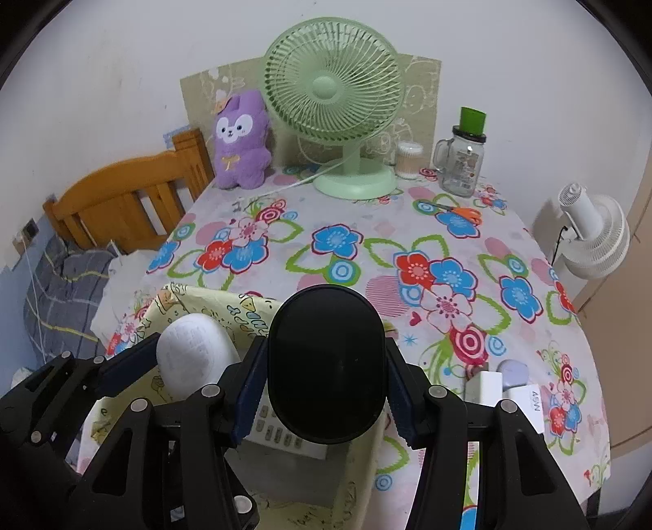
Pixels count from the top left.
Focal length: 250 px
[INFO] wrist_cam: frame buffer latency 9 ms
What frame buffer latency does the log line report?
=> 9 ms
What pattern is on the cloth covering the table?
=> It has colourful flowers with green swirls on a pale background.
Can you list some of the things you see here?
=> Fans, a plush toy, a glass jar, a basket, a remote, a bed
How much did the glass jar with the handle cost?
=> Can't tell its price from a photo
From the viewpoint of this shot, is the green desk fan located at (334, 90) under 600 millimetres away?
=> Yes
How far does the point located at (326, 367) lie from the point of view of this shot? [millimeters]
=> 104 millimetres
